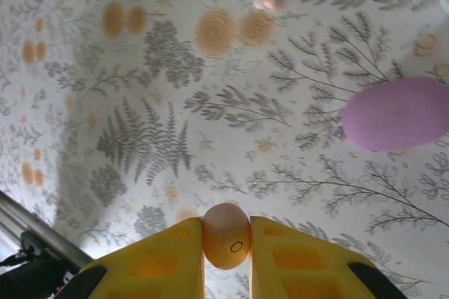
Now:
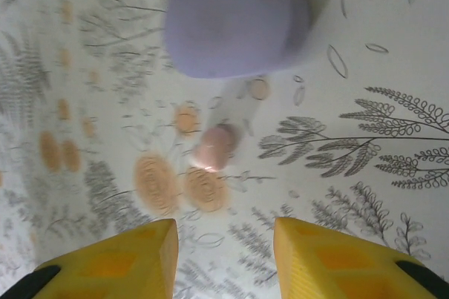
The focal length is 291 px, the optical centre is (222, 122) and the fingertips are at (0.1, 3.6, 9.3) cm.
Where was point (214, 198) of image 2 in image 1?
[261, 34]
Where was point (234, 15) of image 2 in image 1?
out of view
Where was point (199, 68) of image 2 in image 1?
out of view
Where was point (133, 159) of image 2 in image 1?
[199, 15]
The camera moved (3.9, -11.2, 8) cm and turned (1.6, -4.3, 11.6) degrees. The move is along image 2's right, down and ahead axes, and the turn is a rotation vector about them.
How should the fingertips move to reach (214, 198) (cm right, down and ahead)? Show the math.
Match in image 1: (261, 34)
Lens distortion: small
Corrected for the turn = (261, 34) rotated by (-1.6, 4.3, -11.6) degrees = (265, 34)
Disparity in y = 34 - 198 = -164 px
Pixels from centre = 34 - 122 = -88 px
Depth = (focal length * move down - pixels from centre * move ahead) / disparity = (291 * (-11.2) - (-88) * 8) / (-164) = (-3259.2 - (-704)) / (-164) = -2555.2 / (-164) = 15.6 cm
Right of the camera = (x - centre x) * depth / focal length = (214 - 222) * 15.6 / 291 = -0.4 cm
Down from the camera = (y - centre y) * depth / focal length = (198 - 122) * 15.6 / 291 = 4.1 cm
From the fingertips = (right, down, depth) - fingertips = (-0.4, 4.1, 15.6) - (0.1, 3.6, 9.3) = (-0.5, 0.5, 6.3) cm
Would closing now pinch that exact spot? no
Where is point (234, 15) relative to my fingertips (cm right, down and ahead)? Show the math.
Match in image 1: out of view, so can't triangulate
Depth by eye: about 9.9 cm
Right of the camera = (x - centre x) * depth / focal length = (234 - 222) * 9.9 / 291 = 0.4 cm
Down from the camera = (y - centre y) * depth / focal length = (15 - 122) * 9.9 / 291 = -3.6 cm
From the fingertips = (right, down, depth) - fingertips = (0.4, -3.6, 9.9) - (0.1, 3.6, 9.3) = (0.3, -7.2, 0.6) cm
Would closing now pinch that exact spot? no
